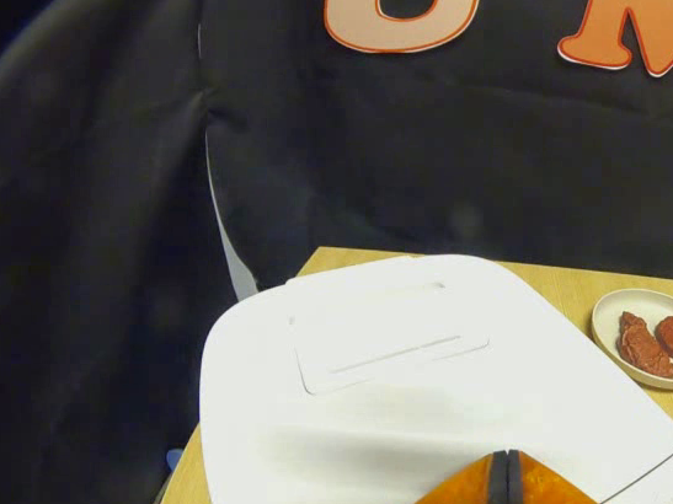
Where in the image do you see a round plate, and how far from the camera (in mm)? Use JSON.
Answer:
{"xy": [657, 338], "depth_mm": 369}

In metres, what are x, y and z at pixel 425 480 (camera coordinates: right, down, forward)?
(0.030, 0.115, 0.146)

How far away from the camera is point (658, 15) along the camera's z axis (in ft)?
1.142

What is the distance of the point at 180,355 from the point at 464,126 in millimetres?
805

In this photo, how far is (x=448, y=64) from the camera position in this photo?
56.5 cm

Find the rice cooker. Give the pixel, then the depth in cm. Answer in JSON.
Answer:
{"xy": [405, 406], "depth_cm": 18.4}

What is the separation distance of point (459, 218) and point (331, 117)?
13.14 inches

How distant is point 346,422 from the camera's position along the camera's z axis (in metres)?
0.184

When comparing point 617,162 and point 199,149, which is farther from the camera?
point 199,149

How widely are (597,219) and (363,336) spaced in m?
0.563

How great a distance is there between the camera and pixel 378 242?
82.1 centimetres

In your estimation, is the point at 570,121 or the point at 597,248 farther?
the point at 597,248

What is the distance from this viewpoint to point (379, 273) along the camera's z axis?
28.0 cm

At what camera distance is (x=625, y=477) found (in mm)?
102

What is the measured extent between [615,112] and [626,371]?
45.8 cm

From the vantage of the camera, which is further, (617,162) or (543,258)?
(543,258)

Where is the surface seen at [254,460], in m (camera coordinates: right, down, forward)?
(-0.054, 0.115, 0.177)

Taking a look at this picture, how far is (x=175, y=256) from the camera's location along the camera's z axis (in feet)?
2.671

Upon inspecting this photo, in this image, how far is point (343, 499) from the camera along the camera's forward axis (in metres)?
0.148
